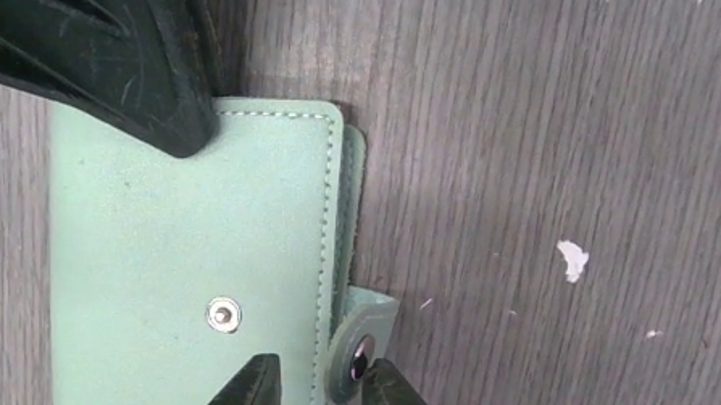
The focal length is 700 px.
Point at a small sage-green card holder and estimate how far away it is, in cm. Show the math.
Pixel: (204, 239)
Edges: (50, 304), (395, 304)
Size in pixels = 395 − 50 = 345 px
True size ≈ 9.1 cm
Depth = focal length × true size / size in pixels = 700 × 9.1 / 345 = 18.5 cm
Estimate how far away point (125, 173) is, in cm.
17.2
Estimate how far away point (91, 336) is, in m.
0.184
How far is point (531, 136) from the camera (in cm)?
16.3
